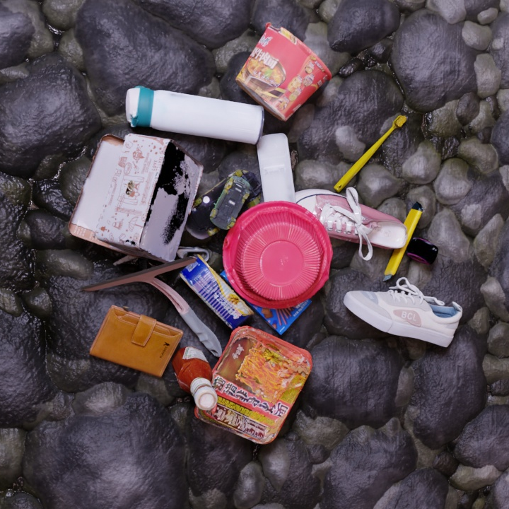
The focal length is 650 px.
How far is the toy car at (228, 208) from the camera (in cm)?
112.0
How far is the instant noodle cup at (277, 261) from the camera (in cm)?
110.3
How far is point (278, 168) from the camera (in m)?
1.126
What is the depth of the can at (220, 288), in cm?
112.2
